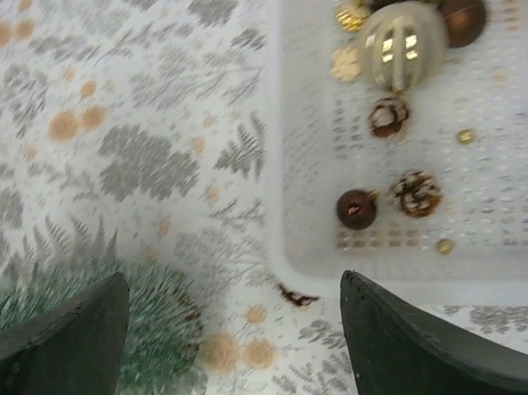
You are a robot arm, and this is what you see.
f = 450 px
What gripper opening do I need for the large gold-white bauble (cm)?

7.2 centimeters

